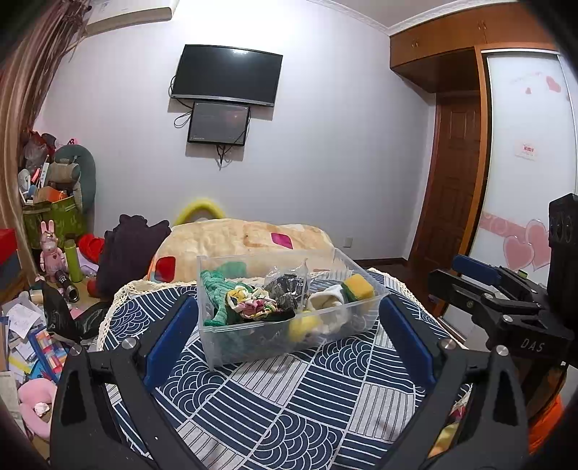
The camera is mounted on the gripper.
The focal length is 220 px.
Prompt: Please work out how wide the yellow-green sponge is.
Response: Approximately 1.4 in.

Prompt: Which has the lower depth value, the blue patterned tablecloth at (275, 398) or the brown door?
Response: The blue patterned tablecloth.

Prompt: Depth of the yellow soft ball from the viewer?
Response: Approximately 9.5 in.

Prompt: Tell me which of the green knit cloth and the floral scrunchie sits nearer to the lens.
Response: The floral scrunchie.

